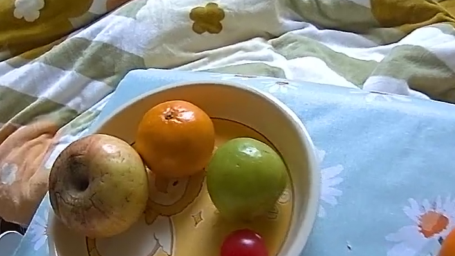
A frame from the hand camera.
> Jaw opening for the green apple at (246, 175)? A rough figure will do.
48mm.
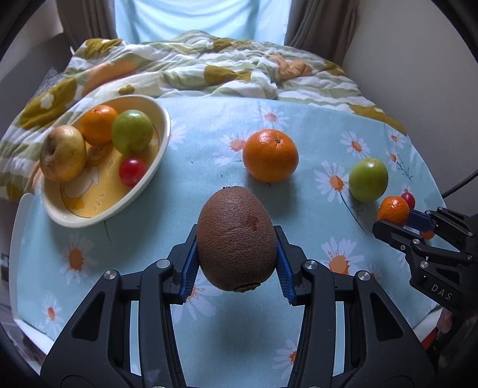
> Jaw opening for the brown kiwi at (236, 237)? A rough figure will do.
44mm.
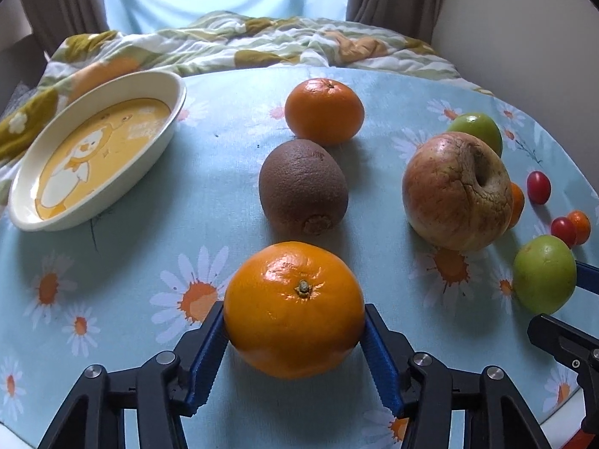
> Jaw opening for the kiwi at (302, 184)? A rough figure will do.
48mm.
